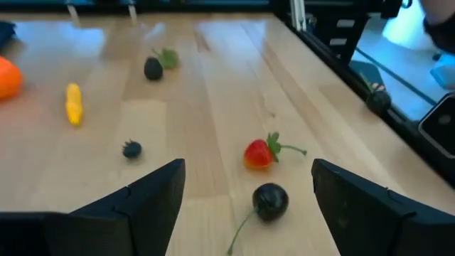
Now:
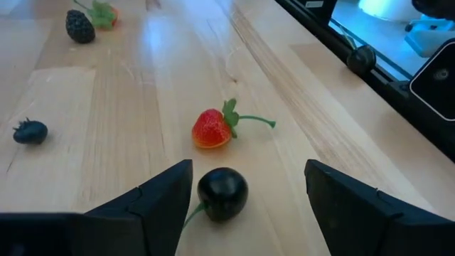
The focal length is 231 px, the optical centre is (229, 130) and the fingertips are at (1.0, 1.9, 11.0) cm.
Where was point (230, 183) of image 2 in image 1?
[276, 194]
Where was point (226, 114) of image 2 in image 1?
[270, 143]
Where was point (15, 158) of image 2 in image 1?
[122, 167]
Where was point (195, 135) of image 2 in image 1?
[247, 158]
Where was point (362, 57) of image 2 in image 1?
[379, 99]
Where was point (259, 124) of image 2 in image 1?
[294, 153]
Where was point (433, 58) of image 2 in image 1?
[437, 106]
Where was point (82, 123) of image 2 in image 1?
[162, 144]
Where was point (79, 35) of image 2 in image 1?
[153, 75]
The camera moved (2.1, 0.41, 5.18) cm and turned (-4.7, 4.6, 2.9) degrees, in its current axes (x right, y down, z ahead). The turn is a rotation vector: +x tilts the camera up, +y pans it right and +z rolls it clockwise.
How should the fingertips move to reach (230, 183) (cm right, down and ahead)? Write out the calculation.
In image 1: (276, 194)
Lens distortion: small
Corrected for the turn = (276, 194) rotated by (4.7, -4.6, -2.9) degrees = (259, 171)
Parallax in x = 259 − 230 = 29 px
Pixels from centre = 259 − 229 = 30 px
Depth = (focal length × move right − pixels from centre × move ahead) ÷ parallax = (231 × 2.1 − 30 × 5.18) ÷ 29 = (485.1 − 155.4) ÷ 29 = 329.7 ÷ 29 = 11.4 cm
Right of the camera = (x − centre x) × depth ÷ focal length = (230 − 229) × 11.4 ÷ 231 = 0.0 cm
Down from the camera = (y − centre y) × depth ÷ focal length = (183 − 130) × 11.4 ÷ 231 = 2.6 cm
From the fingertips = (right, down, depth) − fingertips = (0.0, 2.6, 11.4) − (1.0, 1.9, 11.0) = (-1.0, 0.7, 0.4) cm
Between the fingers? yes
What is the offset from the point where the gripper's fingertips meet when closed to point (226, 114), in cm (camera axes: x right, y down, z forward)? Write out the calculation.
In image 1: (270, 143)
Lens distortion: small
Corrected for the turn = (270, 143) rotated by (4.7, -4.6, -2.9) degrees = (251, 122)
Parallax in x = 251 − 226 = 25 px
Pixels from centre = 251 − 229 = 22 px
Depth = (focal length × move right − pixels from centre × move ahead) ÷ parallax = (231 × 2.1 − 22 × 5.18) ÷ 25 = (485.1 − 113.96) ÷ 25 = 371.14 ÷ 25 = 14.8 cm
Right of the camera = (x − centre x) × depth ÷ focal length = (226 − 229) × 14.8 ÷ 231 = -0.2 cm
Down from the camera = (y − centre y) × depth ÷ focal length = (114 − 130) × 14.8 ÷ 231 = -1.0 cm
From the fingertips = (right, down, depth) − fingertips = (-0.2, -1.0, 14.8) − (1.0, 1.9, 11.0) = (-1.2, -2.9, 3.8) cm
Between the fingers? no
